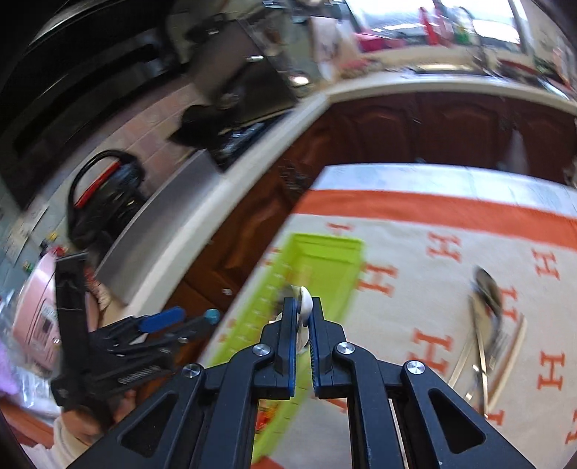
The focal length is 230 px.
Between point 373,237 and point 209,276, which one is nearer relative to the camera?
point 373,237

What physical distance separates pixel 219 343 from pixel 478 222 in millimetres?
439

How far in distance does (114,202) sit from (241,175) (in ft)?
1.005

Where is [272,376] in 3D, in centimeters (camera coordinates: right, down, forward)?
(-0.6, 4.9, 6.8)

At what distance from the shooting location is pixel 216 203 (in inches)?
17.09

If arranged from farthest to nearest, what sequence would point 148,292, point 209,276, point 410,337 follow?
point 209,276 > point 148,292 > point 410,337

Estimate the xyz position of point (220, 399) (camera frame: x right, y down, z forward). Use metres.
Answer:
(-0.021, 0.048, 0.052)

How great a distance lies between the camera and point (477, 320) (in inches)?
6.77

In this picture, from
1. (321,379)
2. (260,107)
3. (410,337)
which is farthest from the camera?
(260,107)

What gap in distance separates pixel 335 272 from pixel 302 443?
0.755 feet

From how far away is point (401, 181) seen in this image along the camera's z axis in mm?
390

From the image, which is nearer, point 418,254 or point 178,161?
point 418,254

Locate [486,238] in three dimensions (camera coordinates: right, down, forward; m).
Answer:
(0.276, 0.000, 0.228)

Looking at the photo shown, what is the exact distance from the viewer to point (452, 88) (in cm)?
48.9

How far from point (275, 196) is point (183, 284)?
331 mm

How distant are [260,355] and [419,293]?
23.3 centimetres

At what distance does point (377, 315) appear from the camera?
240mm

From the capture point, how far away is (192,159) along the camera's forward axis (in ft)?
1.445

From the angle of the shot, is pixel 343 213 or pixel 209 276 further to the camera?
pixel 209 276

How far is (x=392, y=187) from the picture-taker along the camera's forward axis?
39.1cm

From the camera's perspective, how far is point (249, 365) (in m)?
0.069

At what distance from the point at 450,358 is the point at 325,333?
0.622 feet

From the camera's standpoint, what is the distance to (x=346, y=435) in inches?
6.15
